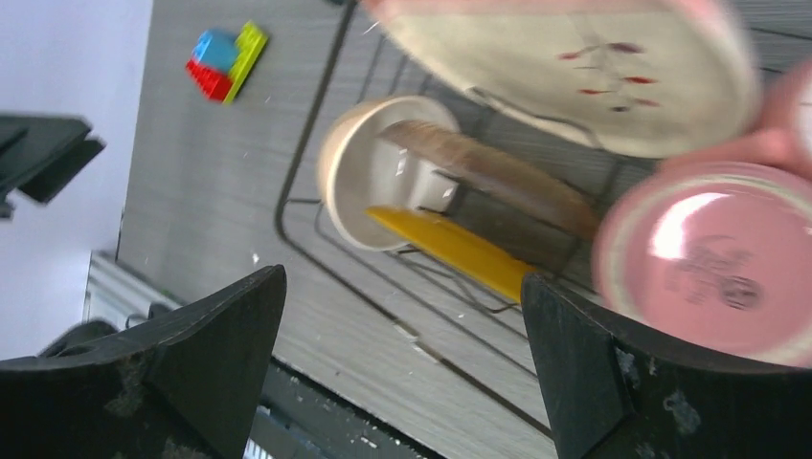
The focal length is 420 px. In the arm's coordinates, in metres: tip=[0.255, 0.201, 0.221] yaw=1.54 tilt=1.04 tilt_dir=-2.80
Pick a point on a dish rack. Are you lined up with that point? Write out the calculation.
Dish rack: pixel (601, 172)
Spot straight below the gripper: (467, 271)
Error right in the image ≈ 0.044 m
Error up in the image ≈ 0.068 m
Image right, in the arm's axes = (cos(yaw), sin(yaw)) = (cos(1.54), sin(1.54)) = (0.031, 1.000)
Image up, in the arm's axes = (-sin(yaw), cos(yaw)) = (-1.000, 0.031)
Move = error right · image right + error up · image up = 0.044 · (0.031, 1.000) + 0.068 · (-1.000, 0.031) = (-0.067, 0.046) m
New position = tip + move = (0.255, 0.201) + (-0.067, 0.046) = (0.188, 0.247) m
Length of the move = √((-0.067)² + 0.046²) = 0.081 m
Lined up (within 0.02 m)? 0.081 ≥ 0.02, so no
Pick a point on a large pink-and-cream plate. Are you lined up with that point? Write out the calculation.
Large pink-and-cream plate: pixel (633, 69)
Spot straight below the gripper: (467, 271)
Error right in the image ≈ 0.072 m
Error up in the image ≈ 0.094 m
Image right, in the arm's axes = (cos(yaw), sin(yaw)) = (cos(1.54), sin(1.54)) = (0.031, 1.000)
Image up, in the arm's axes = (-sin(yaw), cos(yaw)) = (-1.000, 0.031)
Move = error right · image right + error up · image up = 0.072 · (0.031, 1.000) + 0.094 · (-1.000, 0.031) = (-0.092, 0.075) m
New position = tip + move = (0.255, 0.201) + (-0.092, 0.075) = (0.163, 0.276) m
Length of the move = √((-0.092)² + 0.075²) = 0.119 m
Lined up (within 0.02 m)? 0.119 ≥ 0.02, so no
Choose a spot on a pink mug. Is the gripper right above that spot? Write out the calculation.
Pink mug: pixel (777, 145)
Spot straight below the gripper: (467, 271)
Error right in the image ≈ 0.121 m
Error up in the image ≈ 0.053 m
Image right, in the arm's axes = (cos(yaw), sin(yaw)) = (cos(1.54), sin(1.54)) = (0.031, 1.000)
Image up, in the arm's axes = (-sin(yaw), cos(yaw)) = (-1.000, 0.031)
Move = error right · image right + error up · image up = 0.121 · (0.031, 1.000) + 0.053 · (-1.000, 0.031) = (-0.049, 0.123) m
New position = tip + move = (0.255, 0.201) + (-0.049, 0.123) = (0.206, 0.324) m
Length of the move = √((-0.049)² + 0.123²) = 0.132 m
Lined up (within 0.02 m)? 0.132 ≥ 0.02, so no
